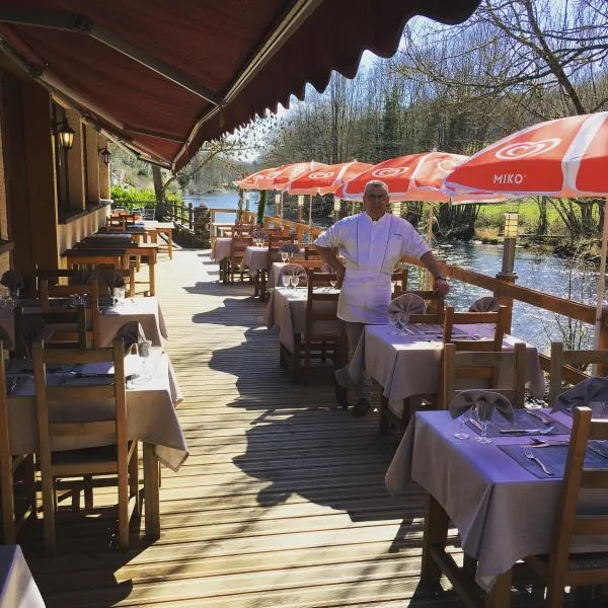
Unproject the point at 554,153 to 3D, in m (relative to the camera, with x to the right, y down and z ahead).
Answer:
(1.30, -0.78, 3.37)

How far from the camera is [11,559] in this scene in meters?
1.82

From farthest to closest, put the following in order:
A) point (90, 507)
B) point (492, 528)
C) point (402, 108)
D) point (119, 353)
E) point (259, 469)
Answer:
1. point (402, 108)
2. point (259, 469)
3. point (90, 507)
4. point (119, 353)
5. point (492, 528)

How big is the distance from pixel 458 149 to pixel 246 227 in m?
8.23

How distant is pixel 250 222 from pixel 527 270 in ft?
26.1

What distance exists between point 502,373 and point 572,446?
2.16 m

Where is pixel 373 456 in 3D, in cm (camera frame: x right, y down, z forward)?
(48, 106, 451)

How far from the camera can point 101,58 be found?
3645mm

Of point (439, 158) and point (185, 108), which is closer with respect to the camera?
point (185, 108)

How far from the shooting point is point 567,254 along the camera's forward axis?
17.1 metres

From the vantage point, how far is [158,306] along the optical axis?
5961 mm

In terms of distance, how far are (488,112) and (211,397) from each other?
20.7 ft

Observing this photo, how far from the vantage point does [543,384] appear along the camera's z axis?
4590mm

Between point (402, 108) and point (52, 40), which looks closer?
point (52, 40)

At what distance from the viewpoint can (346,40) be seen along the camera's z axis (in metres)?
1.73

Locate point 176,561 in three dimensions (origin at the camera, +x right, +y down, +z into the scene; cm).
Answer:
(-62, 126, 315)

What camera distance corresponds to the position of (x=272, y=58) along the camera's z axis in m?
2.32

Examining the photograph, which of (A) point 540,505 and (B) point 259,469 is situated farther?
(B) point 259,469

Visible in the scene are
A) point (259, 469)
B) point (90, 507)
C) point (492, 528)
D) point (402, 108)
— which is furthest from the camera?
point (402, 108)

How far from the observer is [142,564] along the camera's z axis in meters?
3.12

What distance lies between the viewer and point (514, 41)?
328 inches

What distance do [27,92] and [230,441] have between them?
5616 mm

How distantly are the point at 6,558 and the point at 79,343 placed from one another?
86.4 inches
